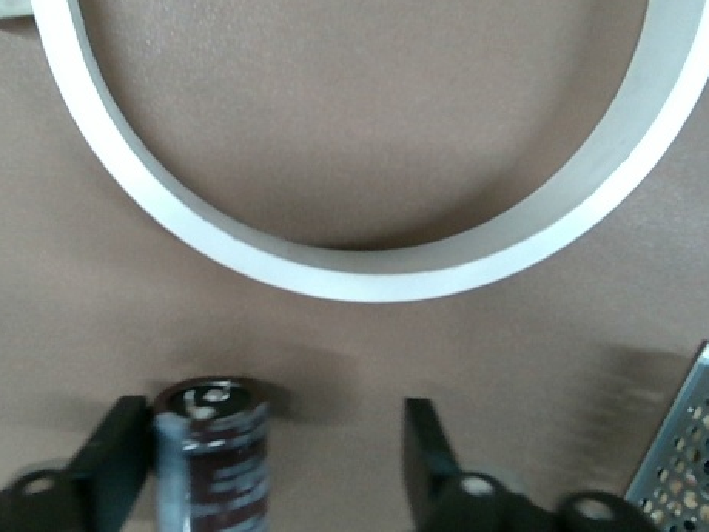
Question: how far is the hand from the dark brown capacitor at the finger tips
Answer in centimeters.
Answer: 2.9 cm

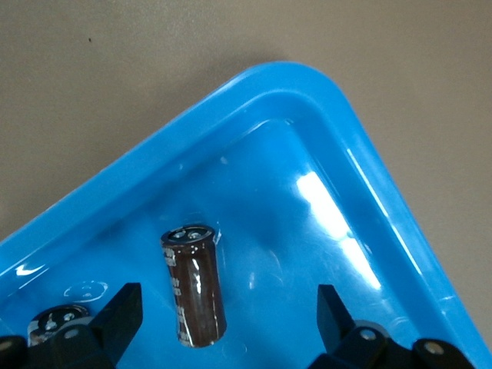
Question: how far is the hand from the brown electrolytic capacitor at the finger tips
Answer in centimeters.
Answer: 2.4 cm

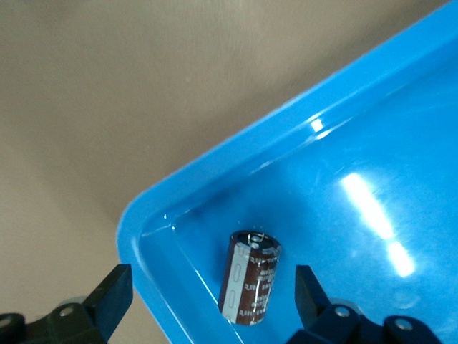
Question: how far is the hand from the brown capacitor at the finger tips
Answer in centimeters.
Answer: 2.8 cm

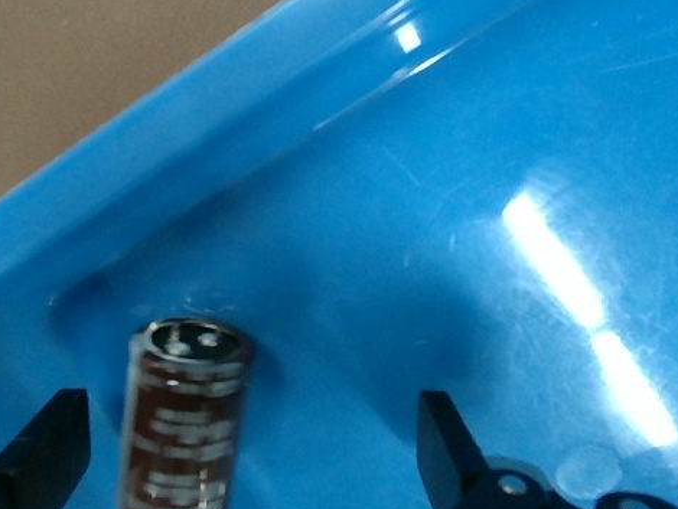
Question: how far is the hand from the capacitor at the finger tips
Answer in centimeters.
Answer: 4.5 cm

